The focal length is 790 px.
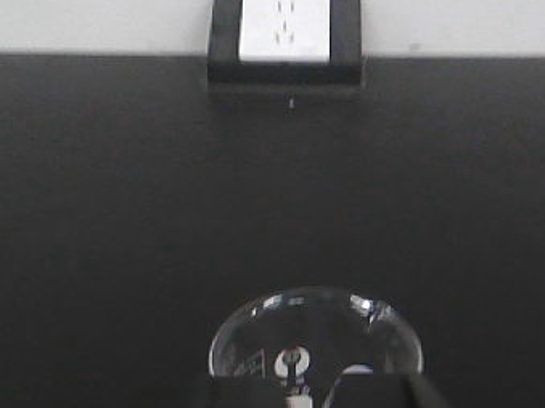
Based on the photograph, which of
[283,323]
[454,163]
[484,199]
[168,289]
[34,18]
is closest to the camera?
[283,323]

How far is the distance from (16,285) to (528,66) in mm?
544

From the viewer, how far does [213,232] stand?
1.787 ft

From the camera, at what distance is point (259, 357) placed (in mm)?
317

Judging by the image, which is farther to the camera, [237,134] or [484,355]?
[237,134]

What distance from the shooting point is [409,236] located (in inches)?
20.95

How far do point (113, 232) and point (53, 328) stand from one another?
104 millimetres

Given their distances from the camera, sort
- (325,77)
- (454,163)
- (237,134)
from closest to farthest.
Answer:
(454,163) → (237,134) → (325,77)

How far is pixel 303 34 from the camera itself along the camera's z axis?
0.766 metres

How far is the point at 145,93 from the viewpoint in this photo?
756mm

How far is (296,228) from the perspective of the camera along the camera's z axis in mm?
544

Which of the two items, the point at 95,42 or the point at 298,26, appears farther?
the point at 95,42

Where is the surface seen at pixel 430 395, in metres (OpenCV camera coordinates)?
(0.022, 0.027, 0.109)

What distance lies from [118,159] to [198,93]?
0.141 m

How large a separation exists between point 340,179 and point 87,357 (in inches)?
9.83

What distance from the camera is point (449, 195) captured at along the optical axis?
0.579 meters

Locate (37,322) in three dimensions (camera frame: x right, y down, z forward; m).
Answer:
(-0.135, 0.068, 0.464)

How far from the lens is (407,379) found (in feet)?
0.366

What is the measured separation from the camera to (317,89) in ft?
2.480

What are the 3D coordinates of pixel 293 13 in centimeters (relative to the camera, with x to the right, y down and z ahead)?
(2.1, -18.6, 77.9)

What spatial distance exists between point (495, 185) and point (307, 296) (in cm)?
31.5

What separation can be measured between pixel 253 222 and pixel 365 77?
285 millimetres

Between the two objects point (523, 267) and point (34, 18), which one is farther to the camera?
point (34, 18)
